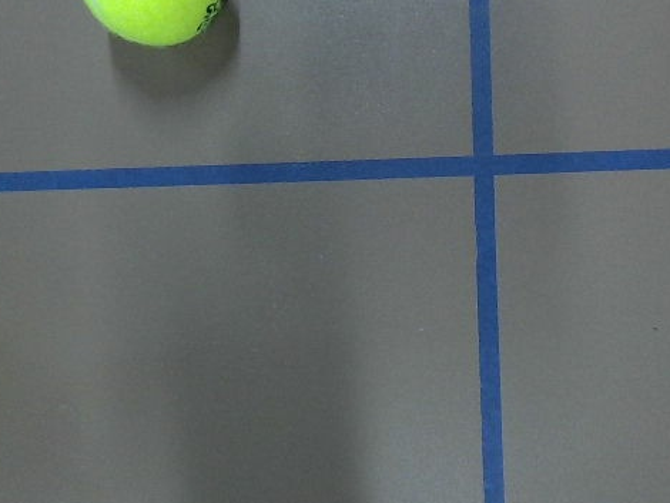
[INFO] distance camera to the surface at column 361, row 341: 33.5 cm
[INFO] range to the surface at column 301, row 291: 33.8 cm
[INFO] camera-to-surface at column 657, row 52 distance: 32.2 cm
